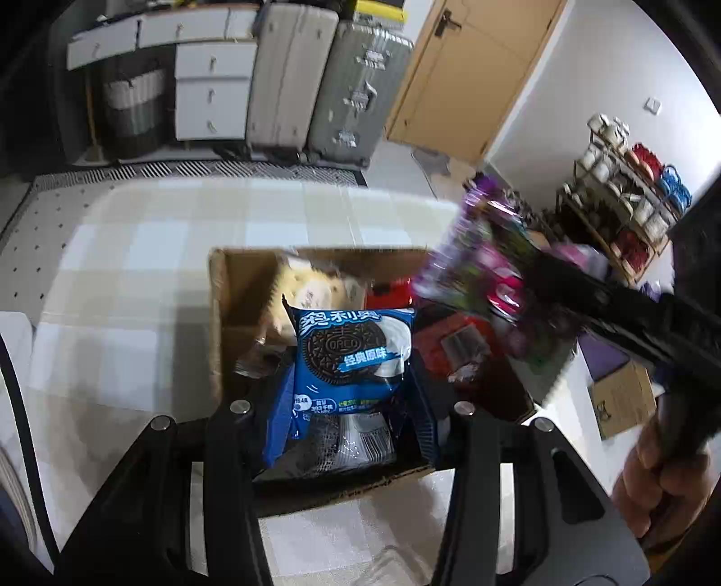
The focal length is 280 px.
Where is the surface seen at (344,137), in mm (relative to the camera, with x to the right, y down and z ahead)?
(-59, -876, 1499)

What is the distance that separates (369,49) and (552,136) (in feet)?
6.07

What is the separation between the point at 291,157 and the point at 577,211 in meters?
1.88

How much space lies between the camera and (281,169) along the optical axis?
144.3 centimetres

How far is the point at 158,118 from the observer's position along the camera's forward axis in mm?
1107

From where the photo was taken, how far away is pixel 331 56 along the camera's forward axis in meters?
1.07

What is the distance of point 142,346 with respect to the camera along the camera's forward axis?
0.25 meters

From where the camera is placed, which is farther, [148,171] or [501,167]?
[501,167]

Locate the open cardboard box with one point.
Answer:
[216,325]

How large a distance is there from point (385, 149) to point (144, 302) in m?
2.11

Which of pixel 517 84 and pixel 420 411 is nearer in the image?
pixel 420 411

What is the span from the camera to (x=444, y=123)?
2.13 m

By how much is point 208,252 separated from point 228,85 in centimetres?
129.3

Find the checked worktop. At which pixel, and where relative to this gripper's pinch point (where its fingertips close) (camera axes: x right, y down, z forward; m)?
(135,271), offset (-0.308, -0.053, 0.171)

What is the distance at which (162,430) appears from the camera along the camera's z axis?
59 millimetres

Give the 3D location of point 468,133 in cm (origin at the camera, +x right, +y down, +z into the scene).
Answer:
(111.6, -146.8, 225.6)

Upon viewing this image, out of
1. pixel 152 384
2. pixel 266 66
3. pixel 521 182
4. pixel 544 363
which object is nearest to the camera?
pixel 544 363

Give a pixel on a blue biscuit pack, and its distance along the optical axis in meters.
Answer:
(352, 361), 0.104 meters

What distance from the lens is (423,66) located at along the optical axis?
1.64 m

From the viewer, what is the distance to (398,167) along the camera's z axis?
186.9cm
